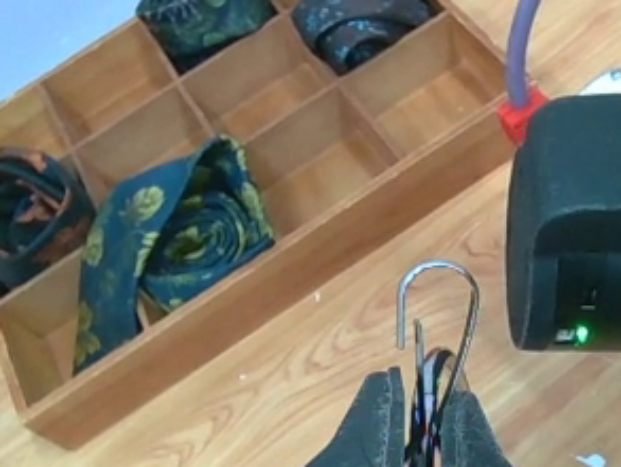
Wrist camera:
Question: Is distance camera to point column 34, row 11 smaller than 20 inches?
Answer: Nope.

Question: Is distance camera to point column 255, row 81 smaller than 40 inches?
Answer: Yep.

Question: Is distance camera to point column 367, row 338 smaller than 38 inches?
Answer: Yep.

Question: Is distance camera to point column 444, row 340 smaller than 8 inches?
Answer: Nope.

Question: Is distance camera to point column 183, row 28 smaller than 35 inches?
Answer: Yep.

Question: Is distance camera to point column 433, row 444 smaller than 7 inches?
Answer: Yep.

